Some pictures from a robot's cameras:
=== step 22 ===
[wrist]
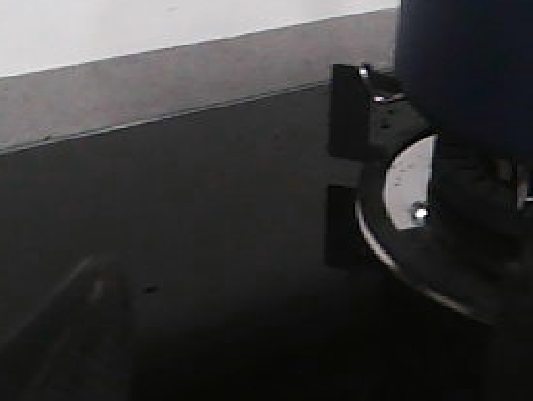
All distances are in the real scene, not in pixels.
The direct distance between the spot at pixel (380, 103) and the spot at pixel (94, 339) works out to 352 mm.
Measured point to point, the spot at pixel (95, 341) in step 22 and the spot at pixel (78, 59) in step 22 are 527 mm apart.
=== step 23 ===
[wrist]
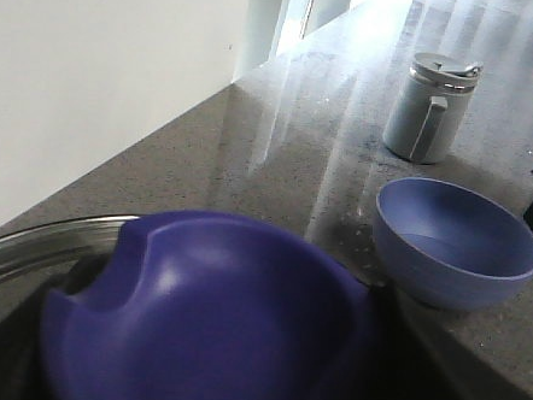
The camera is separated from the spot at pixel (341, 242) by 593 mm.
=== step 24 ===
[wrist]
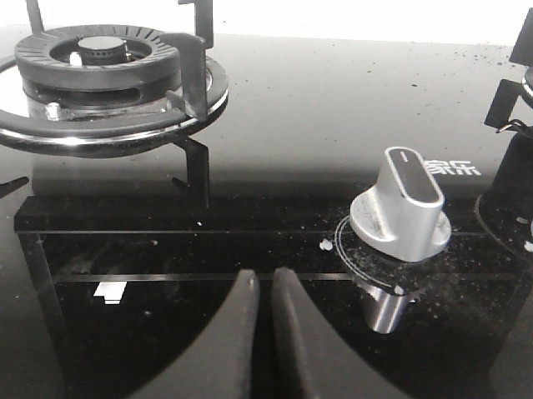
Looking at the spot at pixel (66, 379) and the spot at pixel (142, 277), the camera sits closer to the spot at pixel (66, 379).
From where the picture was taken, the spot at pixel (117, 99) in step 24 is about 283 mm away.
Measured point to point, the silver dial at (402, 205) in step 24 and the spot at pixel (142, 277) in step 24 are 111 mm apart.
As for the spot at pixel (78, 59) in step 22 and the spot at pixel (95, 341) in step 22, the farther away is the spot at pixel (78, 59) in step 22.
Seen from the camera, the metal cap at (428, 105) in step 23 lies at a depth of 732 mm.
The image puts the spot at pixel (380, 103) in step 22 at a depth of 442 mm.
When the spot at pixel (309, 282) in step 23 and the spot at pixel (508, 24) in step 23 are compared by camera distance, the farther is the spot at pixel (508, 24) in step 23.
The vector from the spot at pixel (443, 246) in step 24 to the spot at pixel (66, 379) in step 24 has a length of 150 mm.
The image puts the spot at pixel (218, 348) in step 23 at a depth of 102 mm.
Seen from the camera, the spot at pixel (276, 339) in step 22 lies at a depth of 389 mm.
